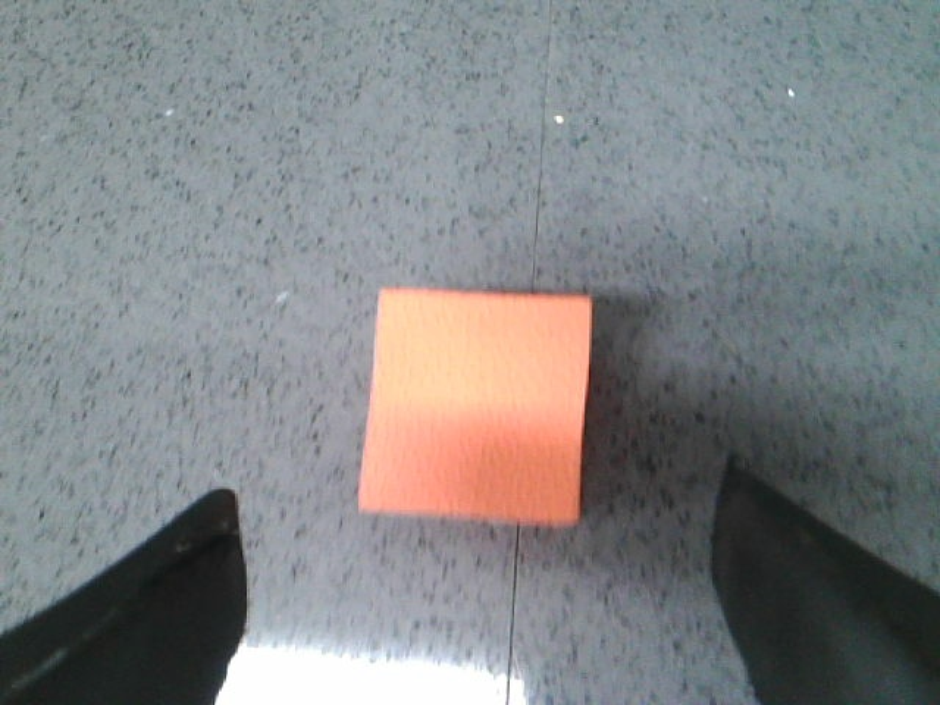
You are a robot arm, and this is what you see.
width of the orange cube? 5.8 centimeters.
Depth to the orange cube, please. 19.5 centimeters.
